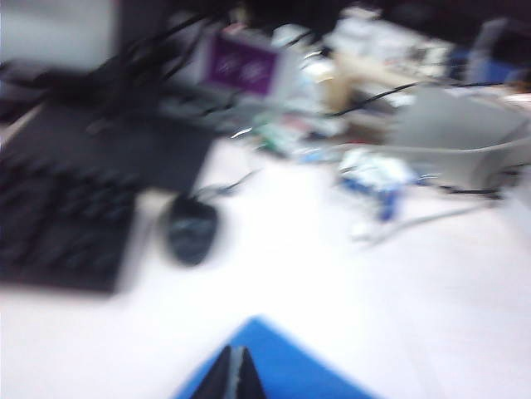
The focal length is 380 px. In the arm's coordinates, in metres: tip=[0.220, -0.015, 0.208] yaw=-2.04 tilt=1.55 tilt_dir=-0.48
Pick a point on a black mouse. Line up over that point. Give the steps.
Black mouse: at (192, 219)
Spot straight below the gripper: below the image
Offset right in the image ≈ -0.040 m
Offset up in the image ≈ 0.259 m
Image right, in the arm's axes = (cos(yaw), sin(yaw)) = (cos(-2.04), sin(-2.04)) = (-0.452, -0.892)
Image up, in the arm's axes = (-sin(yaw), cos(yaw)) = (0.892, -0.452)
Move = offset right × image right + offset up × image up = -0.040 × (-0.452, -0.892) + 0.259 × (0.892, -0.452) = (0.249, -0.081) m
Goal = tip + move = (0.220, -0.015) + (0.249, -0.081) = (0.469, -0.096) m
Distance to move = √(0.249² + (-0.081)²) = 0.262 m
Already lined up (within 0.02 m)? 0.262 ≥ 0.02, so no
